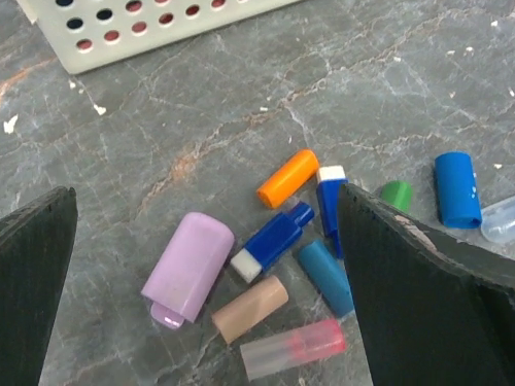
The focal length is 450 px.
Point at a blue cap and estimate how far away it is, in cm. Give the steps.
Position in the image: (454, 174)
Edge pixels: (452, 152), (462, 227)
Size in the image = sqrt((462 - 452)^2 + (227 - 152)^2) = 76 px
Actual size: about 3.2 cm
Distance = focal length * actual size / size in the image = 450 * 3.2 / 76 = 18.9 cm
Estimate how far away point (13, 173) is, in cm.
21.8
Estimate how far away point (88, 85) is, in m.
0.243
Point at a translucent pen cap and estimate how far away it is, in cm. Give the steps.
Position in the image: (309, 344)
Edge pixels: (244, 363), (342, 333)
Size in the image = sqrt((342 - 244)^2 + (363 - 333)^2) = 102 px
Actual size: about 3.9 cm
Distance = focal length * actual size / size in the image = 450 * 3.9 / 102 = 17.2 cm
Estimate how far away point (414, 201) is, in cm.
20.1
